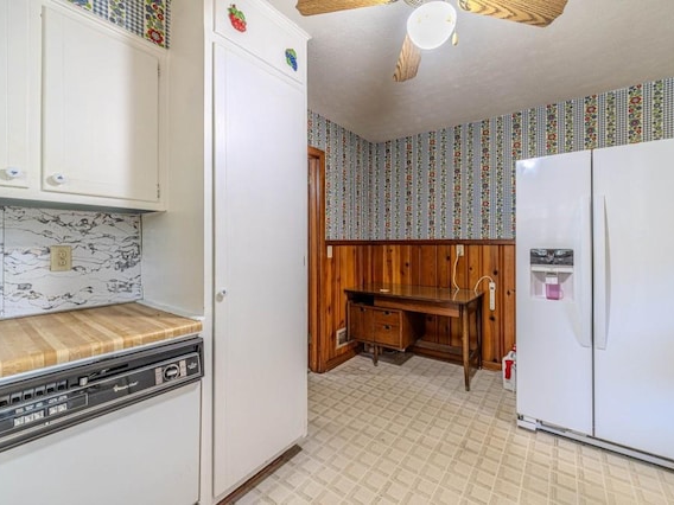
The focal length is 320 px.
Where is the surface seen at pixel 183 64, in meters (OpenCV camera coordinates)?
(-0.69, -0.85, 1.49)

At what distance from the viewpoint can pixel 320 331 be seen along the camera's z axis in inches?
119

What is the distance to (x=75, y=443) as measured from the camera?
107 centimetres

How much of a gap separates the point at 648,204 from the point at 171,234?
2.44 meters

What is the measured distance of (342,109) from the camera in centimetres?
294

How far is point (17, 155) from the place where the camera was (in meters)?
1.18

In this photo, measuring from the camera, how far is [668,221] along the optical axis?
1618mm

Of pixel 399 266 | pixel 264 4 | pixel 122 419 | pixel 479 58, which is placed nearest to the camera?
pixel 122 419

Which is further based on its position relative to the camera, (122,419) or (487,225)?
(487,225)

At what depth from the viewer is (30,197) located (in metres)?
1.22

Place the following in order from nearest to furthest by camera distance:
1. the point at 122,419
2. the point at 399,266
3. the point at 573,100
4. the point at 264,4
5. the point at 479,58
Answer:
the point at 122,419 < the point at 264,4 < the point at 479,58 < the point at 573,100 < the point at 399,266

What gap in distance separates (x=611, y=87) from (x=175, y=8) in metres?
3.07

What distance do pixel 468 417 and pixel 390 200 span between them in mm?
2321

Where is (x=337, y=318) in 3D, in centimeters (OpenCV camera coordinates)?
(1, 66, 324)

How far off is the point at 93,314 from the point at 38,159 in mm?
673

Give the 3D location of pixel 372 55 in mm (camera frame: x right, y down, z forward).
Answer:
(229, -1270, 2083)

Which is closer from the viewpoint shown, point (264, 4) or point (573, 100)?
point (264, 4)

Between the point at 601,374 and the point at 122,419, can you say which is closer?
the point at 122,419

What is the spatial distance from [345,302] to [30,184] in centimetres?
257

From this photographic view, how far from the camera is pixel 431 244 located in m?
3.42

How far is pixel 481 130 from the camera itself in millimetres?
3158

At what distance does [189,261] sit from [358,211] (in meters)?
2.41

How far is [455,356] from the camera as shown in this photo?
3.25 m
